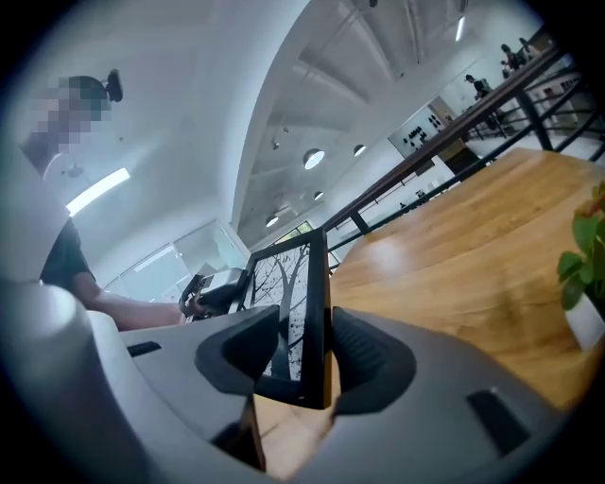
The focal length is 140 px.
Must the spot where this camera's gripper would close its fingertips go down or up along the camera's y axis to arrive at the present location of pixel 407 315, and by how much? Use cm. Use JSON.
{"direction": "down", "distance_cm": 9.4}

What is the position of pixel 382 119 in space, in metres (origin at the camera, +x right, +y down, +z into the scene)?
(2.721, -4.162, 3.738)

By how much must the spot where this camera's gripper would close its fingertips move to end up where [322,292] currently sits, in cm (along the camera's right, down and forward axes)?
(2.2, -1.0, 0.2)

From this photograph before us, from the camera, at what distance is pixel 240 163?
145.2 cm

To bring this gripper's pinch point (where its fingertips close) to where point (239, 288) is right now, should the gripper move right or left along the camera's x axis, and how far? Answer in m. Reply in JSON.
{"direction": "left", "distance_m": 0.062}

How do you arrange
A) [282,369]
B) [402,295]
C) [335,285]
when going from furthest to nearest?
[335,285] → [402,295] → [282,369]

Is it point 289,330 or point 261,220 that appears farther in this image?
point 261,220

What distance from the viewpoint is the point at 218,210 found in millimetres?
2481

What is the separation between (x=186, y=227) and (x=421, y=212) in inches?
118.09

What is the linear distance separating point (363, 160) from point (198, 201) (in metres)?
5.778

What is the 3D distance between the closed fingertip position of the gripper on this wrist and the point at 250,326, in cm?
4.1

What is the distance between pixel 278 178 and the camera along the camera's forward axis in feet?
15.279

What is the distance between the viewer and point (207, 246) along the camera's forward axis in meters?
2.695

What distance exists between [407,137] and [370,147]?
1.622 metres

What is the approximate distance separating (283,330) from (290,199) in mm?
5907

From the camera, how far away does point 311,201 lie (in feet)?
20.558

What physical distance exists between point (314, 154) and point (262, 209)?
133.66 inches

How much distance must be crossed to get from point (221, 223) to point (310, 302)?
2.808m

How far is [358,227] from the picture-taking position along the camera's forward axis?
3.309 feet

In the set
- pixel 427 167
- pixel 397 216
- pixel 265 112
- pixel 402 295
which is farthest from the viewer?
pixel 427 167

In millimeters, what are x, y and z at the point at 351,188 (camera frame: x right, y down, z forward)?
(2031, -2177, 5842)

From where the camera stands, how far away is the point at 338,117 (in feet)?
11.854

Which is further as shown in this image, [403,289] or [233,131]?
[233,131]

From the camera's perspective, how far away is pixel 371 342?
61 mm

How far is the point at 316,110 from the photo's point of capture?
9.744 ft

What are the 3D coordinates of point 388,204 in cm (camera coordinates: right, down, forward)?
(326.8, -133.0, 503.3)

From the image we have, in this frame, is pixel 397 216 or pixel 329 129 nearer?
pixel 397 216
